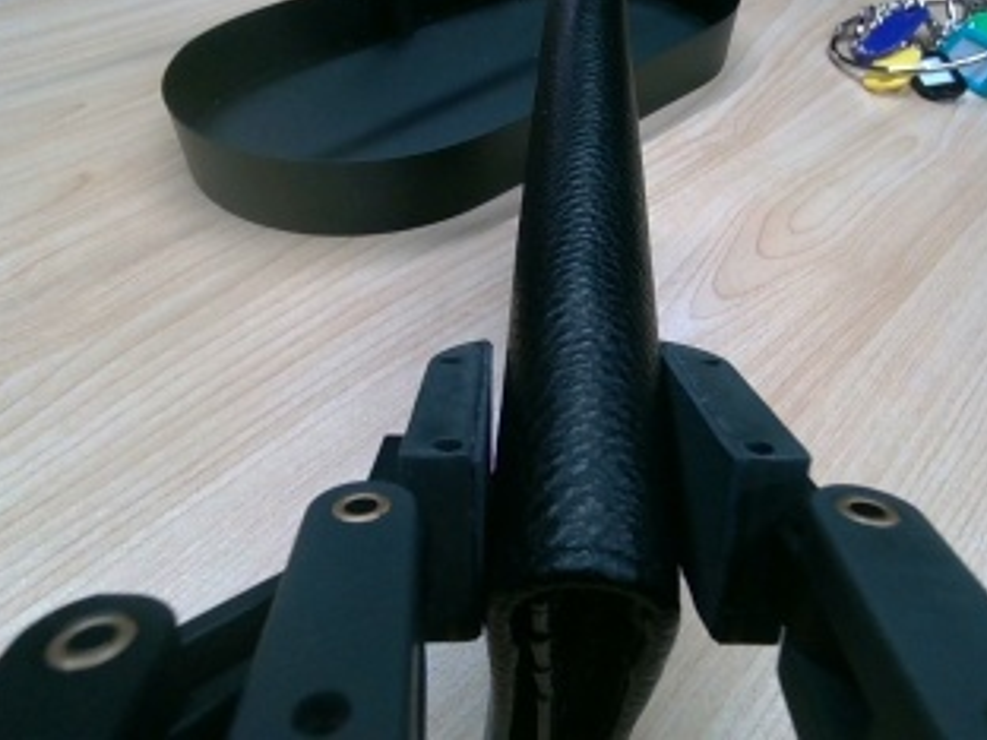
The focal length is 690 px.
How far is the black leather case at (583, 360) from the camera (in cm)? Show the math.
Actual size ~ 2.2 cm
Edges: (507, 360), (659, 360)
Size in the image = 659 - 507 = 152 px
Depth = focal length * actual size / size in the image = 690 * 2.2 / 152 = 10.0 cm
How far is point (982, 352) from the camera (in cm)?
21.5
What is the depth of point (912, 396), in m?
0.203
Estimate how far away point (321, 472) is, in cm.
18.1
